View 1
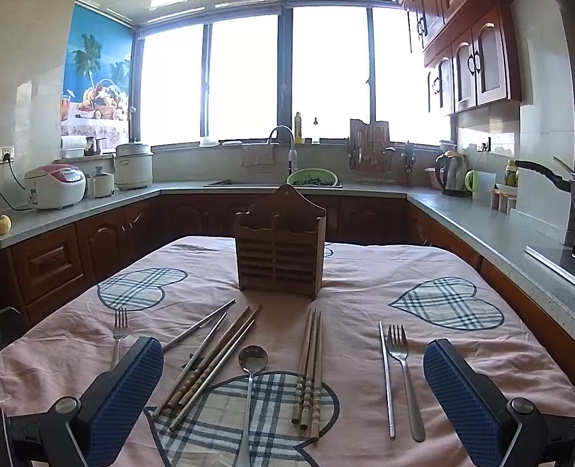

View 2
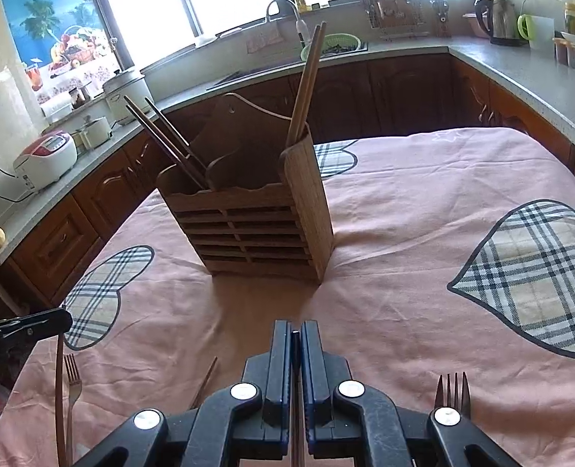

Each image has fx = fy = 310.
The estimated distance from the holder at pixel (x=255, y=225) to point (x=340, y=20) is 5.6 ft.
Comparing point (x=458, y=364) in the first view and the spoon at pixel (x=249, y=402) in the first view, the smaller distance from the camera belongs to point (x=458, y=364) in the first view.
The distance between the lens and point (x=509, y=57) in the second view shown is 2.2 ft.
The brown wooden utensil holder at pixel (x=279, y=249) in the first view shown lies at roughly 1.6 ft from the camera.
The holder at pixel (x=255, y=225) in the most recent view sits 0.9 ft from the camera.
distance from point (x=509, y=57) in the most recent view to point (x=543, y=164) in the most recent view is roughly 2.2 ft
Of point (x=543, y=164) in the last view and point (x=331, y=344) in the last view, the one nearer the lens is point (x=331, y=344) in the last view.
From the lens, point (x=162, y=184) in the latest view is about 0.9 ft away.
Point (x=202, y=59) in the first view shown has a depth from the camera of 6.7 ft.
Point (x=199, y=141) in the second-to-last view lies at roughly 7.1 ft from the camera.
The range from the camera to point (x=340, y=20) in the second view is 4.7 ft.
